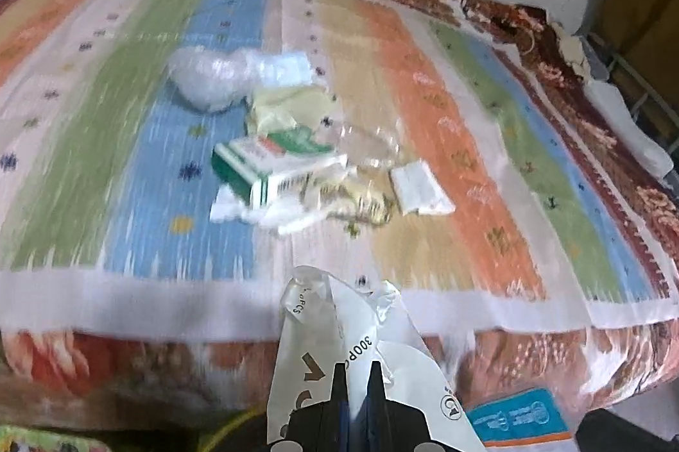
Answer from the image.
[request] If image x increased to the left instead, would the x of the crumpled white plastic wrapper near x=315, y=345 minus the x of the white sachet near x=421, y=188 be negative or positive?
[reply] positive
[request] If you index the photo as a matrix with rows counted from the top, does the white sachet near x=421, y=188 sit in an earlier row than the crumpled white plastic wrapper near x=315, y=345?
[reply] yes
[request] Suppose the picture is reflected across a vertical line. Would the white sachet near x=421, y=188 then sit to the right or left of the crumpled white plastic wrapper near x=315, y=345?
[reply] left
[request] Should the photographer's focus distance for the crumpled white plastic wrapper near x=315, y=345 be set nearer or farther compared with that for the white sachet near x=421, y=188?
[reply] nearer
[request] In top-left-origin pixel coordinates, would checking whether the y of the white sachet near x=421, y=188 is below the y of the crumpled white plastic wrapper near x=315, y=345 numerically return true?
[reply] yes
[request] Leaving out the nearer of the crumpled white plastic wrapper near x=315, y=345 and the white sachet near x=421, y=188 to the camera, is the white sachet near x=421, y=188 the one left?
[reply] yes
